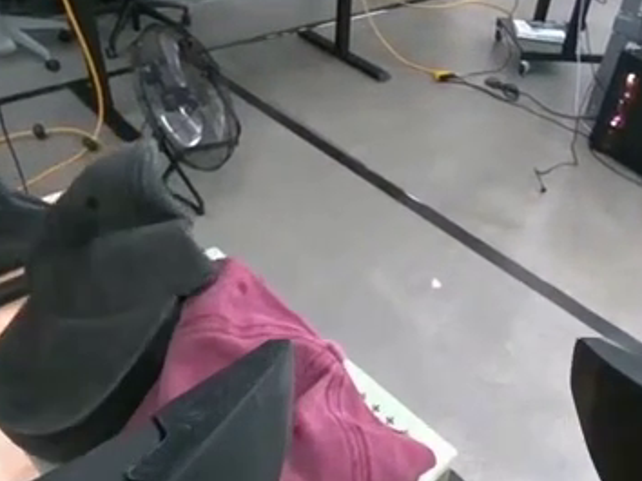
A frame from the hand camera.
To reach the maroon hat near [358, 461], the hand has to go left.
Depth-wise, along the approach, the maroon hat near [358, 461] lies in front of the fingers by 17.6 centimeters.
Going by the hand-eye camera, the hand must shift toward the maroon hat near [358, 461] down.
